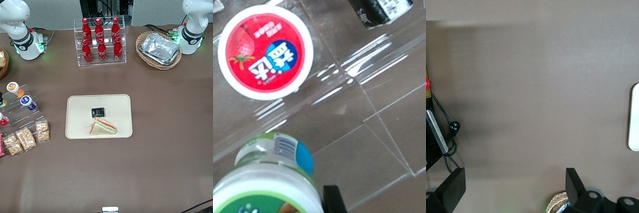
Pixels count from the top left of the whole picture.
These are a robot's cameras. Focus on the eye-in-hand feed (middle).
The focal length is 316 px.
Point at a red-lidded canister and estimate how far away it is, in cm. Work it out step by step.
Position in the image: (264, 52)
Opposite edges: (259, 5), (271, 99)
Size in the image = √((271 − 259)² + (99 − 5)²) = 95 px
True size ≈ 5.4 cm
Distance from the camera = focal length × true size / size in the image = 316 × 5.4 / 95 = 18.0 cm
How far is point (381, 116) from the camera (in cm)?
35.2
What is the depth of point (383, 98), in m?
0.350
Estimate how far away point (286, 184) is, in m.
0.123
